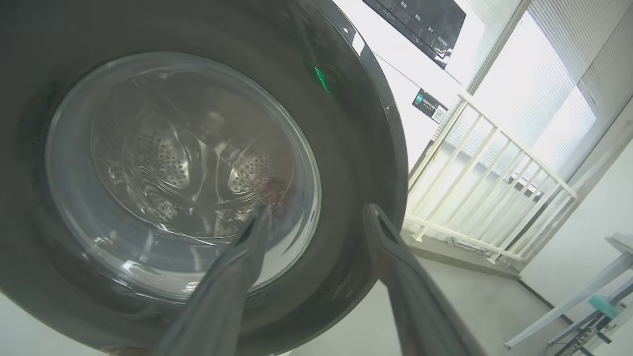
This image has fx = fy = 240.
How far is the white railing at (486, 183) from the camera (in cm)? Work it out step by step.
Actual size ≈ 87.1 cm
Endpoints: (440, 238), (522, 143)
Size in pixels = sqrt((522 - 440)^2 + (238 - 143)^2) = 125 px
Depth = focal length * actual size / size in pixels = 240 * 87.1 / 125 = 167.2 cm
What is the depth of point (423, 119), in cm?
36.0
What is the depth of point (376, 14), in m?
0.28
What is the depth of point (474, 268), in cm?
184.4
